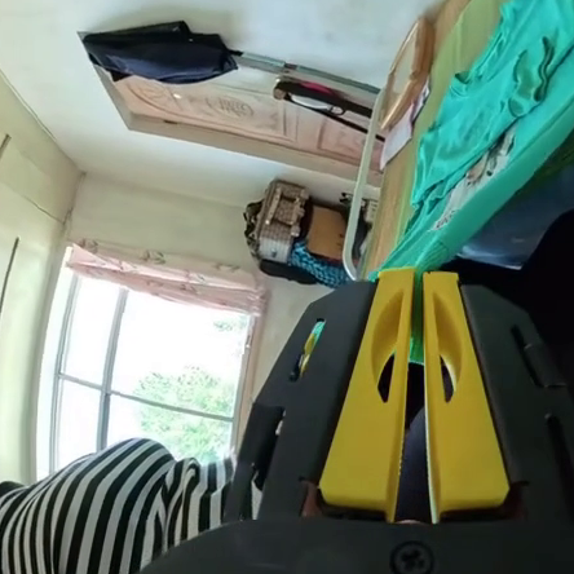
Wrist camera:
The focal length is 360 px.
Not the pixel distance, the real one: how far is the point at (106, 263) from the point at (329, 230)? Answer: approximately 2.283m
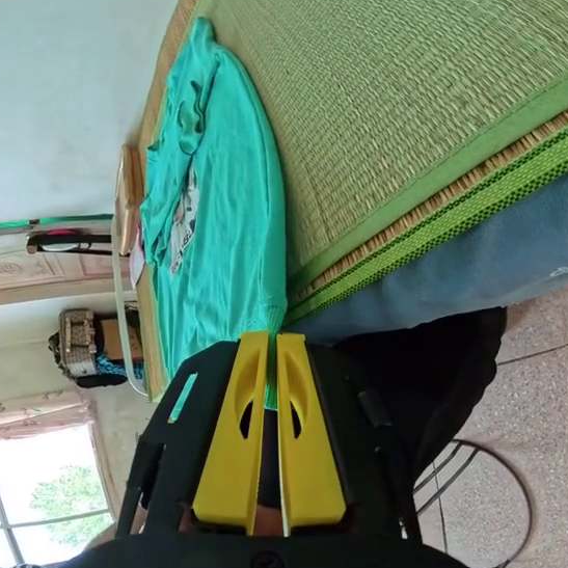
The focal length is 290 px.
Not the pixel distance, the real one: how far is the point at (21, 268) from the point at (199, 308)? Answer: approximately 2.040m
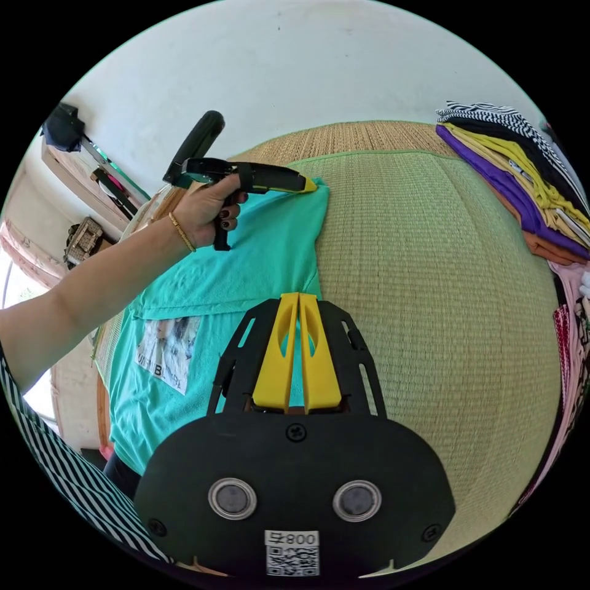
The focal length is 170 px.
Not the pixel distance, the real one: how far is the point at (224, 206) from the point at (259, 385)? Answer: approximately 0.257m
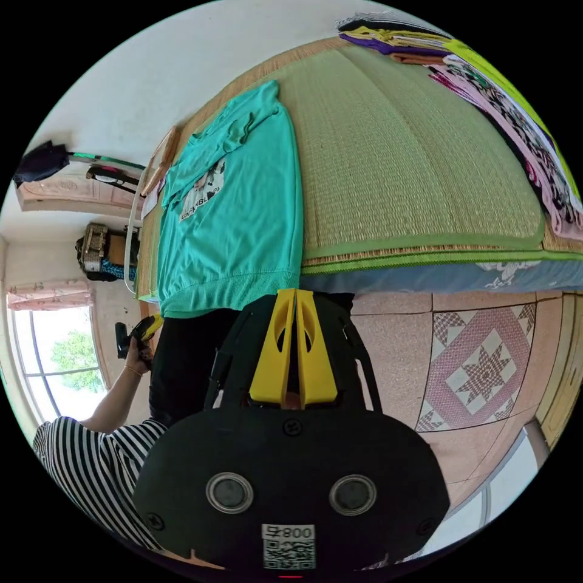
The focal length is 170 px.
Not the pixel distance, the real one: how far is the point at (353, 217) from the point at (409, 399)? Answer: approximately 0.926m
